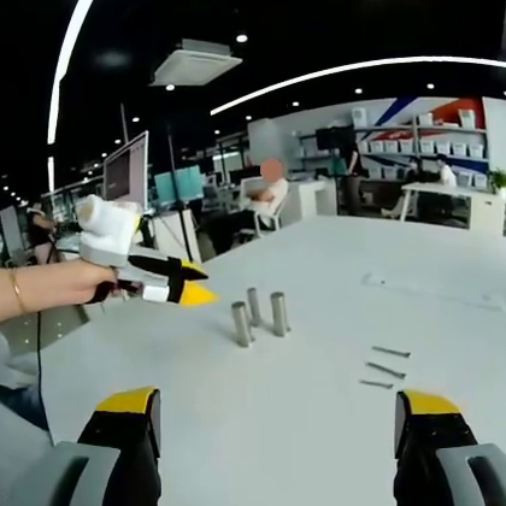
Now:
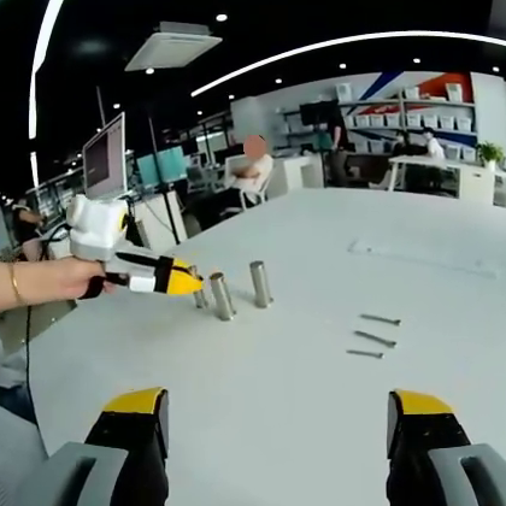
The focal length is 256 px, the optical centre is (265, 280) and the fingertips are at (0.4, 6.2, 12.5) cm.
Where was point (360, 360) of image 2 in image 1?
[370, 390]
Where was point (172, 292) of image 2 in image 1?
[185, 303]
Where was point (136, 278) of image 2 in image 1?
[150, 288]
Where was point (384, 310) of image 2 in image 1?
[395, 342]
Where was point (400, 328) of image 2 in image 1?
[410, 360]
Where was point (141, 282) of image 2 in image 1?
[154, 291]
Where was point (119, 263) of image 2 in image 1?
[133, 270]
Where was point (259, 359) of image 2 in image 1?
[275, 385]
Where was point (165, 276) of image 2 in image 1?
[178, 286]
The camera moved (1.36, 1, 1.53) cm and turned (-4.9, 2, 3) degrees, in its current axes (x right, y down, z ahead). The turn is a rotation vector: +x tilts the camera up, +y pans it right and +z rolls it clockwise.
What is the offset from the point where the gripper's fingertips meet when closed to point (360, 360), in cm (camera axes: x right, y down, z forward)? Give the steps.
Match in image 1: (370, 390)
Lens distortion: too large to triangulate
Depth ≈ 24.5 cm
Right of the camera ≈ 9.8 cm
Down from the camera ≈ 8.3 cm
Offset = (right, down, depth) - fingertips = (9.8, 8.3, 24.5) - (0.4, 6.2, 12.5) = (9.4, 2.1, 12.0) cm
Between the fingers? no
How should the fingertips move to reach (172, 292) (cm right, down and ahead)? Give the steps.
Match in image 1: (185, 303)
Lens distortion: too large to triangulate
Depth ≈ 30.1 cm
Right of the camera ≈ -11.5 cm
Down from the camera ≈ 1.5 cm
Offset = (right, down, depth) - fingertips = (-11.5, 1.5, 30.1) - (0.4, 6.2, 12.5) = (-11.9, -4.7, 17.6) cm
Between the fingers? no
